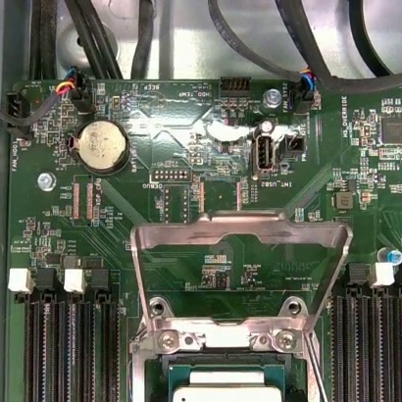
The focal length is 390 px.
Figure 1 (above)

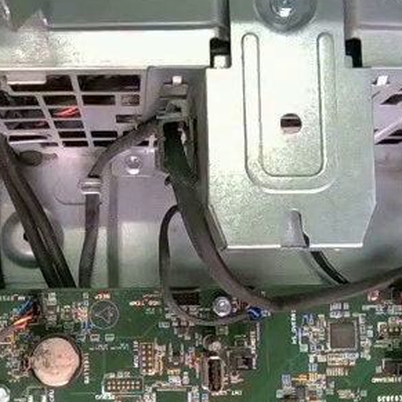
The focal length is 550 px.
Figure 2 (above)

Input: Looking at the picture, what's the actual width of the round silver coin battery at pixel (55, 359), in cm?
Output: I'd estimate 2.2 cm.
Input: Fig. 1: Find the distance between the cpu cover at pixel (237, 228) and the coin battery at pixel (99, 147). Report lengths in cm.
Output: Around 6.5 cm.
